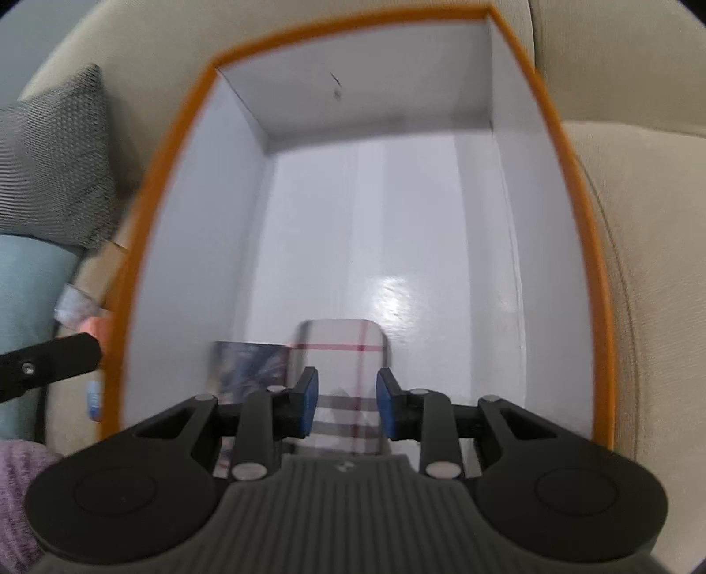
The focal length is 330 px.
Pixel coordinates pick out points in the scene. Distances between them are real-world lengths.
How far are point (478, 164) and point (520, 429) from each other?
0.690 ft

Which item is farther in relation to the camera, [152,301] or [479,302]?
[479,302]

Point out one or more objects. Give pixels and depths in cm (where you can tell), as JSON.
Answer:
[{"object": "box floor", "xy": [397, 230], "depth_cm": 22.6}, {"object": "dark card", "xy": [249, 364]}, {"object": "plaid case", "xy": [348, 353], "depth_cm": 18.2}]

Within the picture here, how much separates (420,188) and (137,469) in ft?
0.777

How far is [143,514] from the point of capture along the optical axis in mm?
38

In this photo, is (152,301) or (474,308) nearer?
(152,301)

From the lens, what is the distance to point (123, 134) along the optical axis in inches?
12.04

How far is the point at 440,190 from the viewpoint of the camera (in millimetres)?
227

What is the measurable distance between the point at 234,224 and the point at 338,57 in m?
0.150

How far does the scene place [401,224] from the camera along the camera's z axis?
0.226 m

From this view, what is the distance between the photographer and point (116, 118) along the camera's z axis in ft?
0.936

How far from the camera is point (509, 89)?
153 mm

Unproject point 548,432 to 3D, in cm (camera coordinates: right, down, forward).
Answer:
(4.7, 3.2, 6.6)

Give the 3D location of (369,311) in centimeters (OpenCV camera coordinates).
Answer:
(0.8, 0.7, 21.2)

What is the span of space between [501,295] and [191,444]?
185 mm

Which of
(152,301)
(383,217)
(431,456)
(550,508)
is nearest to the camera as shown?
(550,508)

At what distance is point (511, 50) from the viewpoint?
0.124m

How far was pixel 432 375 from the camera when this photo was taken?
0.186 metres
